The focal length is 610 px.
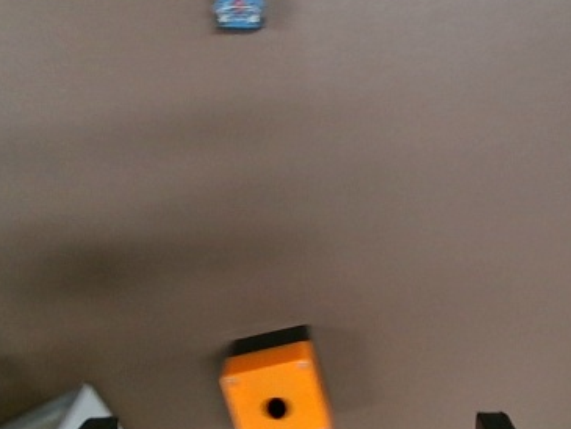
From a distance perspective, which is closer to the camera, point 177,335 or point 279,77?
point 279,77

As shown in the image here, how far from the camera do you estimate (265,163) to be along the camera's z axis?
51.2 cm

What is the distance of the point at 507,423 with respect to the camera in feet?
0.468

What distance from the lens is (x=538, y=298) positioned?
532 mm

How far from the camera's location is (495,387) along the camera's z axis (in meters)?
0.560

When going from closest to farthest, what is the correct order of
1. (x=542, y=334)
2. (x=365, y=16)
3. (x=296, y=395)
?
(x=365, y=16), (x=296, y=395), (x=542, y=334)

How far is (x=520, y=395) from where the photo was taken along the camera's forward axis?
1.842 ft

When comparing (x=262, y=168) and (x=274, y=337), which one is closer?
(x=262, y=168)

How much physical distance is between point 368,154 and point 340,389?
0.225 m

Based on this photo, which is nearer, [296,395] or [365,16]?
[365,16]

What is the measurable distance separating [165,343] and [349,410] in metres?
0.184

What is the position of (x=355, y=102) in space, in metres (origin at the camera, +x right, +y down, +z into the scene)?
(0.058, -0.092, 0.493)

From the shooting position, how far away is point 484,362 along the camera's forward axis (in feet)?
1.817

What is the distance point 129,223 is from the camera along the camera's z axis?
0.534 metres

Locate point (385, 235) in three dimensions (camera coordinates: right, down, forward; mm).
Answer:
(88, 18, 524)

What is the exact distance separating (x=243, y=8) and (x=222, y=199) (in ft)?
0.523

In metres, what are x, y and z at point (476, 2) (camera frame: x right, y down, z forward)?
(0.151, -0.168, 0.465)

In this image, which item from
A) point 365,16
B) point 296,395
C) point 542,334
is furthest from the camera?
point 542,334

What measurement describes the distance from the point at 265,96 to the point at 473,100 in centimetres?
17.1

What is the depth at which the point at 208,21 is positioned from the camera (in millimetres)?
482

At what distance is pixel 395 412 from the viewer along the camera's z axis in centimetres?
57.3

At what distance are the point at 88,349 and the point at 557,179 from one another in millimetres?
445

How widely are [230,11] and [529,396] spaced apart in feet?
1.439
